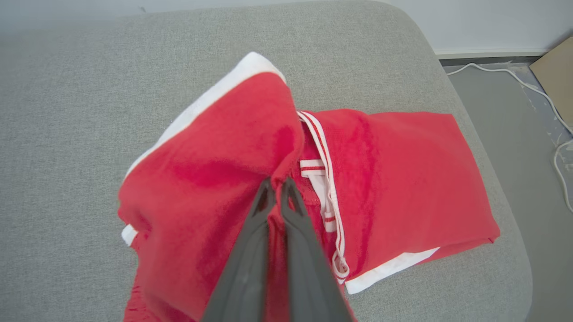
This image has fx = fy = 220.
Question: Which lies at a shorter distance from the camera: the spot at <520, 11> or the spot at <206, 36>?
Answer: The spot at <206, 36>.

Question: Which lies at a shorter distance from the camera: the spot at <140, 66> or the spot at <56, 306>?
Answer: The spot at <56, 306>.

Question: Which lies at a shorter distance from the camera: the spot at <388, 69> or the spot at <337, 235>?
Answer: The spot at <337, 235>.

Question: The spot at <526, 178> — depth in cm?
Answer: About 55.9 centimeters.

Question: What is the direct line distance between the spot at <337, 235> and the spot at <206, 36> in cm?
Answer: About 27.6 centimeters.

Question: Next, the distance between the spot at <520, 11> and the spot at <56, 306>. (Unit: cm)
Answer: About 105.9 centimeters.

